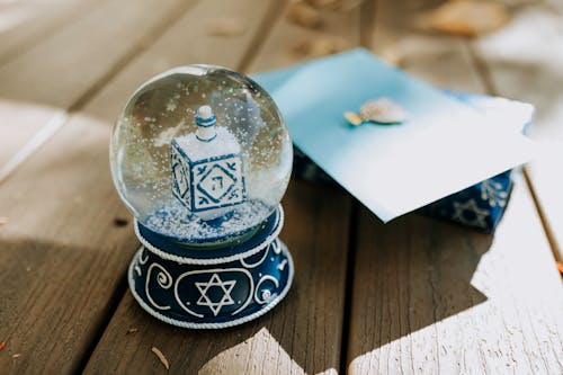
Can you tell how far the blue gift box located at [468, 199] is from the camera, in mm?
603
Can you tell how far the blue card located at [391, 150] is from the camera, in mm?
600
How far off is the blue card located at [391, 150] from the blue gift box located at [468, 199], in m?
0.055
